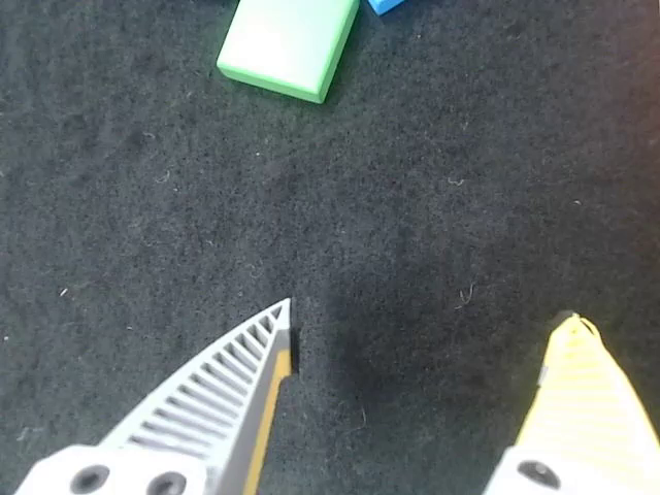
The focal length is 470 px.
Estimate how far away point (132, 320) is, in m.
0.15
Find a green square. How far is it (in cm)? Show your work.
Location: (290, 46)
Endpoints: (232, 20), (341, 54)
Span in the image = sqrt((341 - 232)**2 + (54 - 20)**2) = 114 px
True span ~ 3.6 cm
Distance = focal length * true span / span in the image = 470 * 3.6 / 114 = 14.8 cm
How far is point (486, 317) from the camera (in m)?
0.13
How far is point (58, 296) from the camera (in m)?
0.16
